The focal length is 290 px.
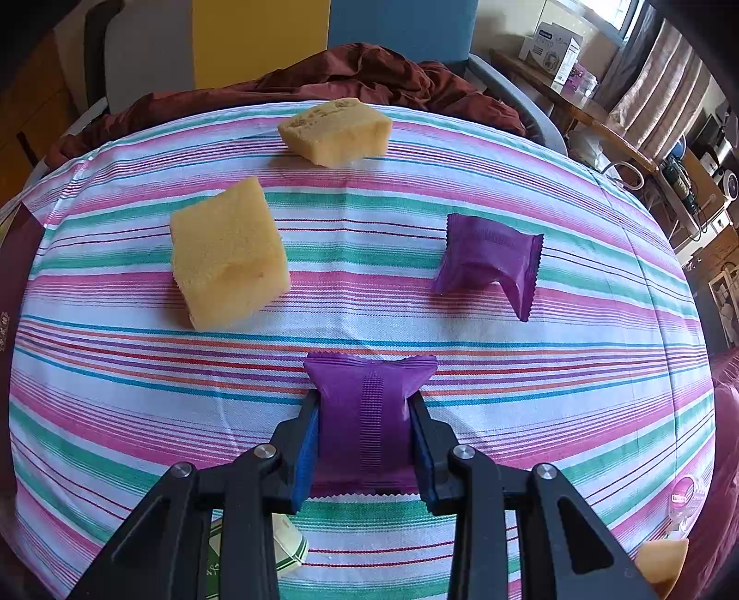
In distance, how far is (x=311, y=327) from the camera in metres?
0.141

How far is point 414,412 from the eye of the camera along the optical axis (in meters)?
0.103

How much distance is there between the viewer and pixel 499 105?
33.0 centimetres

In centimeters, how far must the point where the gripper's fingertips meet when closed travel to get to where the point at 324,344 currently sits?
3.4

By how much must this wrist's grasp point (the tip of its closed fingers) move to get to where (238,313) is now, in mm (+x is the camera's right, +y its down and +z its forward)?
(-64, -41, 4)

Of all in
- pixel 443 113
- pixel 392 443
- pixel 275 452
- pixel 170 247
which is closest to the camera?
pixel 275 452

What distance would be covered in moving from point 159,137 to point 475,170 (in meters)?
0.330

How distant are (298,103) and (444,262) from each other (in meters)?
0.250

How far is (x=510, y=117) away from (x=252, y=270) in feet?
1.560

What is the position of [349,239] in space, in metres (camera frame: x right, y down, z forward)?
(-0.008, -0.049, 0.164)

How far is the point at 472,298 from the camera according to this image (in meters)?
0.157

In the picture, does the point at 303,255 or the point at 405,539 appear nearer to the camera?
the point at 405,539

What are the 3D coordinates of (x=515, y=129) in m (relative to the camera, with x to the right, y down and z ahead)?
(0.245, -0.312, 0.330)

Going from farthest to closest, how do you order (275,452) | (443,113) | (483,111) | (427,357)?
(443,113)
(483,111)
(427,357)
(275,452)

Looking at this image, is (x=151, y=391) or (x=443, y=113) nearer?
(x=151, y=391)

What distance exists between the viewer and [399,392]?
10.7 centimetres

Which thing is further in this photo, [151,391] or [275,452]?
[151,391]

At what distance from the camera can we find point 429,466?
0.241 ft

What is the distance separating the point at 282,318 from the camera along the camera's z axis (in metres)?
0.141

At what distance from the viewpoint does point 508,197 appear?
200 millimetres

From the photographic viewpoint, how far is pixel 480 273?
0.136 m

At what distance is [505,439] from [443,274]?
0.312 ft

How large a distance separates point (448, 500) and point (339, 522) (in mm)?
69

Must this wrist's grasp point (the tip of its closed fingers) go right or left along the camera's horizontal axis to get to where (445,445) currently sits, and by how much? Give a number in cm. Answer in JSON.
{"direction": "right", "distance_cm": 2.5}

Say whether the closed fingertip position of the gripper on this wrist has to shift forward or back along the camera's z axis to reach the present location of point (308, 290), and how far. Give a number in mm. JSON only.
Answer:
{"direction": "forward", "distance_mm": 20}

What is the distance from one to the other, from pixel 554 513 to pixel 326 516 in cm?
9.6

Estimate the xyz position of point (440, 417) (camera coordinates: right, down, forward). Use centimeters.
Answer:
(3.7, 4.6, 12.9)
